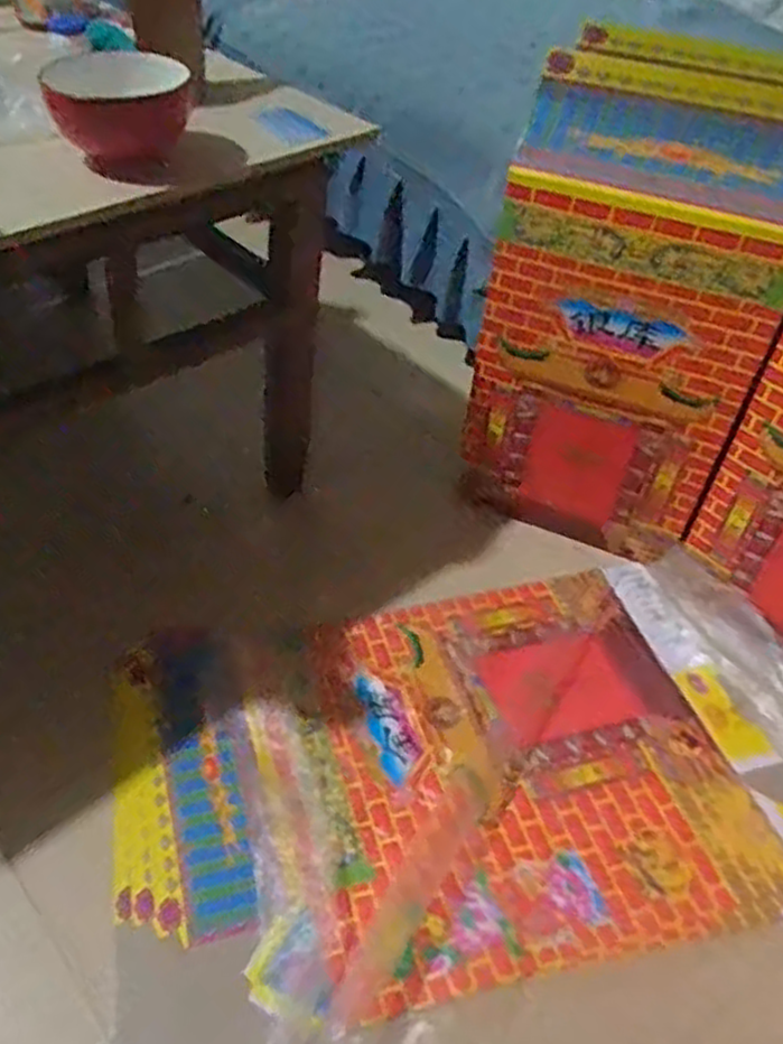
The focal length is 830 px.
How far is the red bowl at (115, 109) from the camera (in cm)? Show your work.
Edge pixels: (40, 92), (193, 92)
True span: about 14.5 cm
Span in pixels = 193 - 40 = 153 px
Distance from the camera = focal length * true span / span in pixels = 830 * 14.5 / 153 = 78.7 cm
